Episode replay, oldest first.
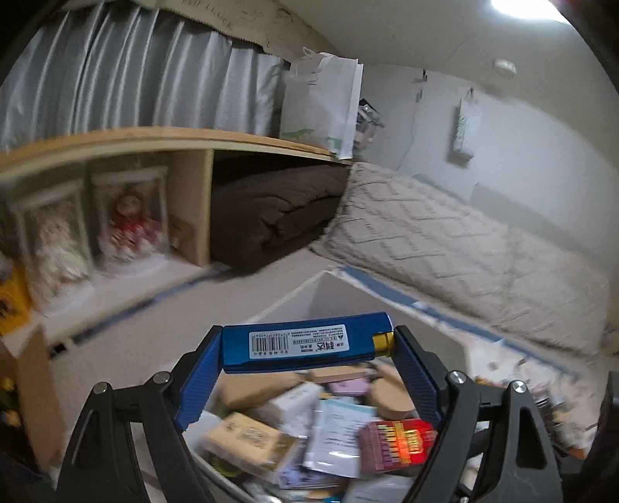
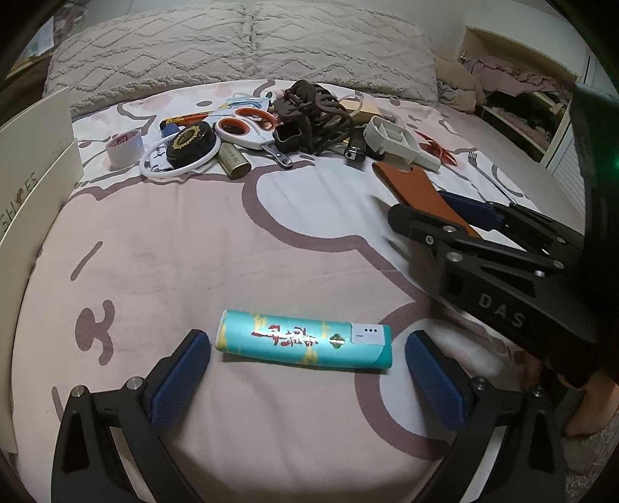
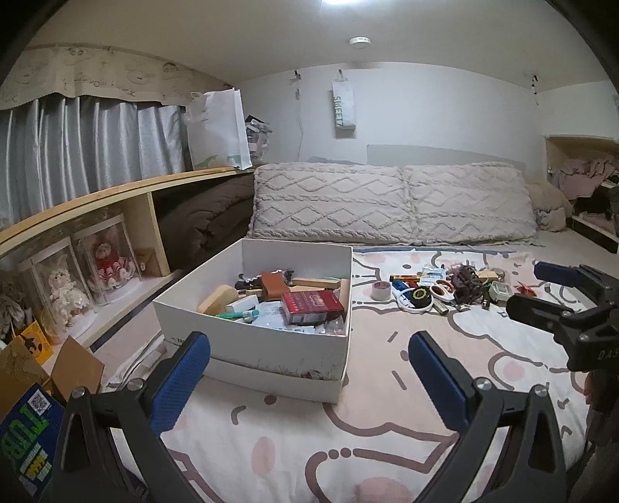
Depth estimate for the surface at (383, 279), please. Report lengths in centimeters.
58.2 cm

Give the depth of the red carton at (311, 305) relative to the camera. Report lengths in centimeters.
34.7 cm

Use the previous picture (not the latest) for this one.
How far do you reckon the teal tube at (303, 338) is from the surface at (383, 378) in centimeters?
4.1 cm

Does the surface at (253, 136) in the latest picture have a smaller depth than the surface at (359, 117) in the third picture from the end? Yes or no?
no

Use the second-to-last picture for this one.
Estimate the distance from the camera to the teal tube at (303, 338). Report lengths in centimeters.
9.6 cm

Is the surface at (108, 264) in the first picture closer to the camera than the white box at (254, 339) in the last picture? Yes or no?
no

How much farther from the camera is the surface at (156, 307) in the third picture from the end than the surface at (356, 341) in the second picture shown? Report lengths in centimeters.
27.6 cm

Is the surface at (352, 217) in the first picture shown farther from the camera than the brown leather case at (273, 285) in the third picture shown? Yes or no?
yes

